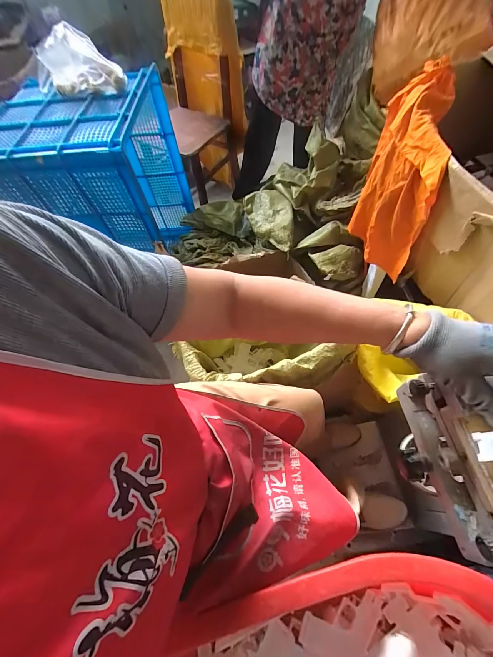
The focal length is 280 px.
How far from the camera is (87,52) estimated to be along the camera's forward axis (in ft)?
2.75

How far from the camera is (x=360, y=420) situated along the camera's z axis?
1.03 m

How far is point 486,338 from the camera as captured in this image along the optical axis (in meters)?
0.25

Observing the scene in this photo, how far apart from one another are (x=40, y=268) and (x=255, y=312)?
202 mm

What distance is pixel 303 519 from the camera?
49.8 centimetres

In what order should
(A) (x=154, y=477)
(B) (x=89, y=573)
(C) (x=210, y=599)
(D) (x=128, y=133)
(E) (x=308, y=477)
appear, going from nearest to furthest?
(B) (x=89, y=573) < (A) (x=154, y=477) < (C) (x=210, y=599) < (E) (x=308, y=477) < (D) (x=128, y=133)

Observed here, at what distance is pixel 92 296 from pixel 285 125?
2.13 m

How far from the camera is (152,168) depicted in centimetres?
129.7

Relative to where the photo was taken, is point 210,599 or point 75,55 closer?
point 210,599

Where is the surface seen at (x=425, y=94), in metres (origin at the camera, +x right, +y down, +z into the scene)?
(0.436, -0.567, 0.687)

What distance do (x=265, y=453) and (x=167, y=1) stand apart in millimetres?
1860

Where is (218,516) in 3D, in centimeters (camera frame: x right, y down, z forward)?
(-3.7, 25.1, 37.3)

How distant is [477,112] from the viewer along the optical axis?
0.87 m

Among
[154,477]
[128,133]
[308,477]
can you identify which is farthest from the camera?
[128,133]

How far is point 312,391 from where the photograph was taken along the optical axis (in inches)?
27.01

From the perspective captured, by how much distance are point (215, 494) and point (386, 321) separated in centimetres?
31.0

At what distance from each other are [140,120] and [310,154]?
686 millimetres

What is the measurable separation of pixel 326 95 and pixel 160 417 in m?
1.50

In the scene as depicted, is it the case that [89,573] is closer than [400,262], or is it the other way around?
[89,573]

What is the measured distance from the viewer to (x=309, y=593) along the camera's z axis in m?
0.43

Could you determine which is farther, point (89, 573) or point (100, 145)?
point (100, 145)

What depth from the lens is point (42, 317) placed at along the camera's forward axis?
190 millimetres

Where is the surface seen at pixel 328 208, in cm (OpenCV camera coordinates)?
(32.5, -47.2, 111.6)
